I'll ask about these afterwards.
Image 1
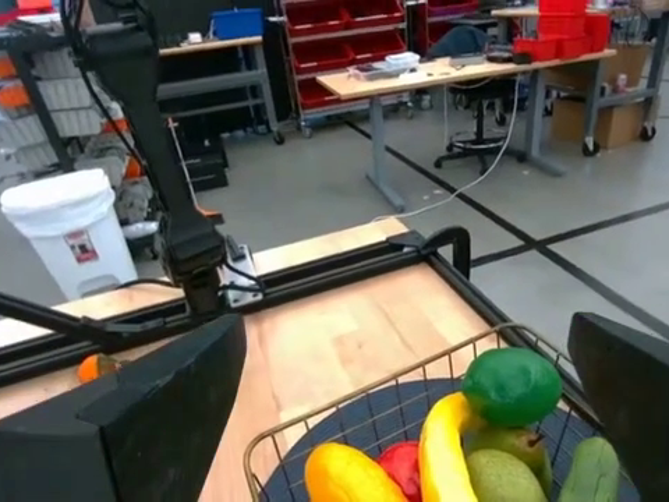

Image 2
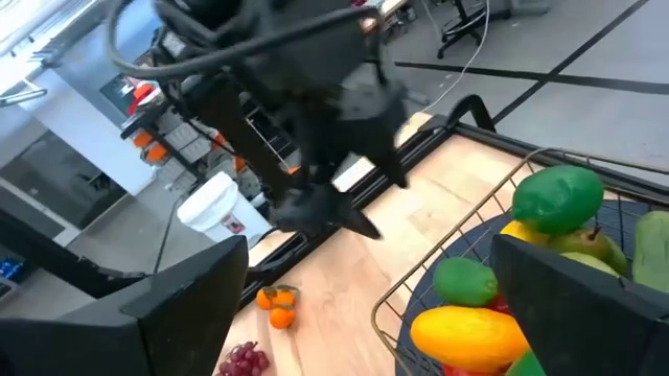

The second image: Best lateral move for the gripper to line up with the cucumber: right.
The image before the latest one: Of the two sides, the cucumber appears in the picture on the right.
